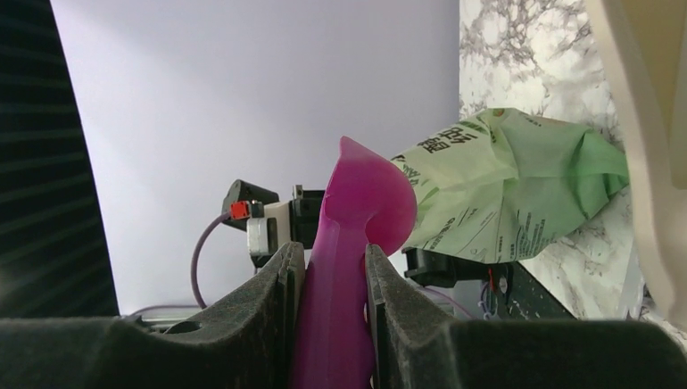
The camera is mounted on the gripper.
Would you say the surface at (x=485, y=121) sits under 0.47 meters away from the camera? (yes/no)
yes
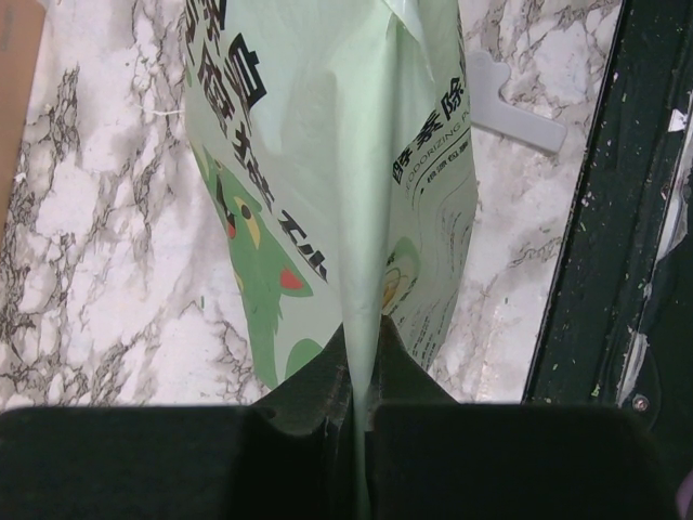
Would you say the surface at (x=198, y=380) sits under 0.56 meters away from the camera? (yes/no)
yes
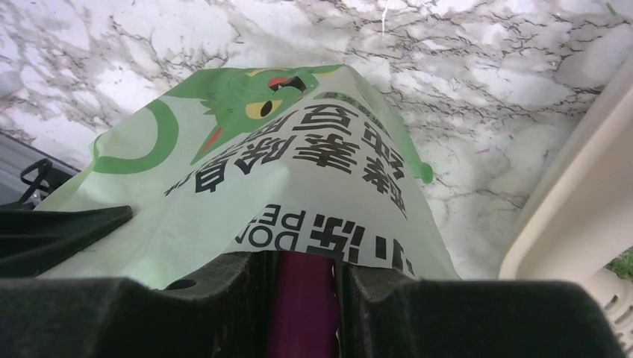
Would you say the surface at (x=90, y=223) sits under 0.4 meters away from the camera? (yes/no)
yes
